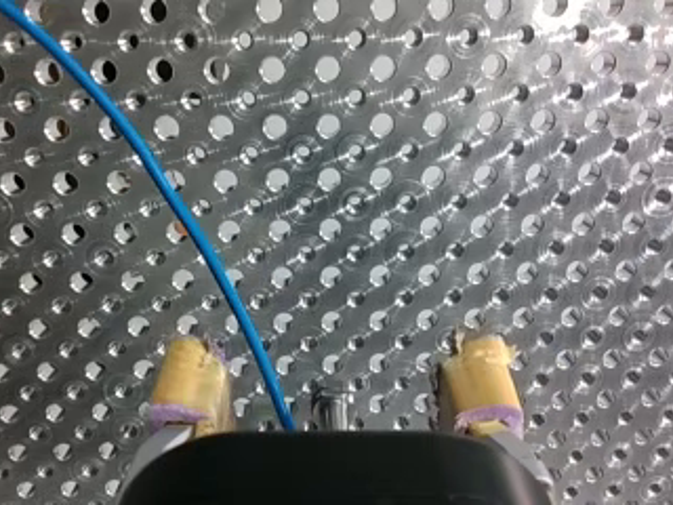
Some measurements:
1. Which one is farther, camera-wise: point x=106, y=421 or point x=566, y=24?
point x=106, y=421
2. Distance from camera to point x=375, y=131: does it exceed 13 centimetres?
Yes
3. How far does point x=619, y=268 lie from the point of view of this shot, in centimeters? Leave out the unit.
26.0
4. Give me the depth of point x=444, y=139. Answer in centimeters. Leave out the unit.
24.0
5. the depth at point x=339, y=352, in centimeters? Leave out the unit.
26.7
